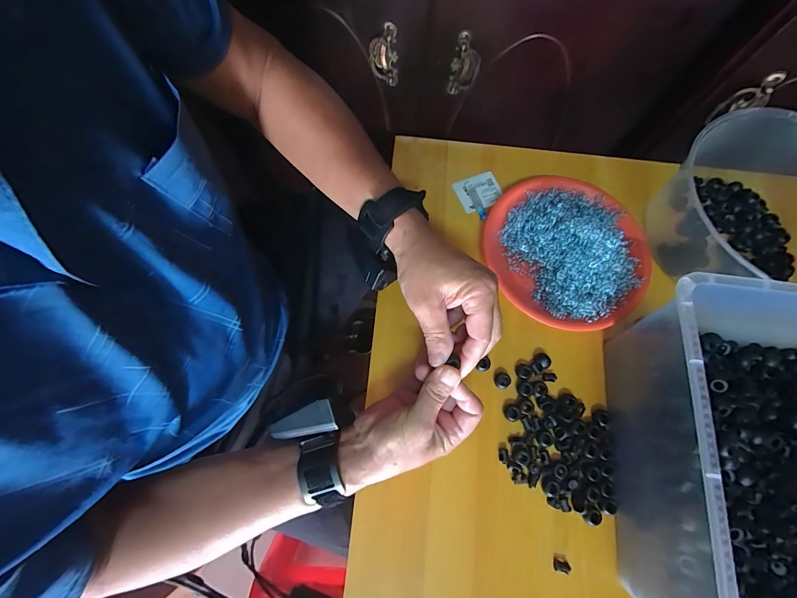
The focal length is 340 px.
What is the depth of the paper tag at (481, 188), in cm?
45.4
